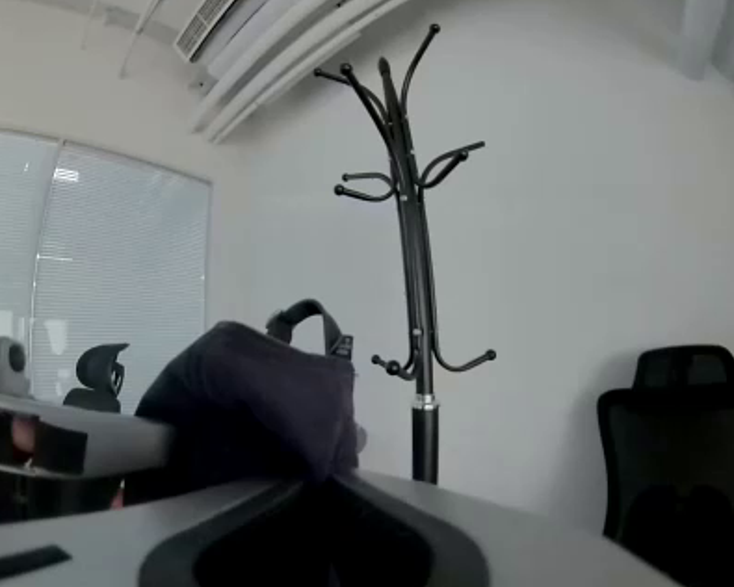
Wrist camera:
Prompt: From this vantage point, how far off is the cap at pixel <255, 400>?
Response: 0.1 meters

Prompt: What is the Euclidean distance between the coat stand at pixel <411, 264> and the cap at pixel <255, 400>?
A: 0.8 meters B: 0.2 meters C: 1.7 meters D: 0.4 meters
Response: D

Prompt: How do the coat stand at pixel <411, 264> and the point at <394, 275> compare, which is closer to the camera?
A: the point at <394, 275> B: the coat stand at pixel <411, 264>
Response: B

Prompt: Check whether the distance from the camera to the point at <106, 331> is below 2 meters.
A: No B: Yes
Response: B

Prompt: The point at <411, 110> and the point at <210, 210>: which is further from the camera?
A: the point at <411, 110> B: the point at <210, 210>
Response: B

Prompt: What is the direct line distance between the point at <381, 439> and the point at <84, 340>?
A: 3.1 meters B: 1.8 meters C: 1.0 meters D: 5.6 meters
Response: B

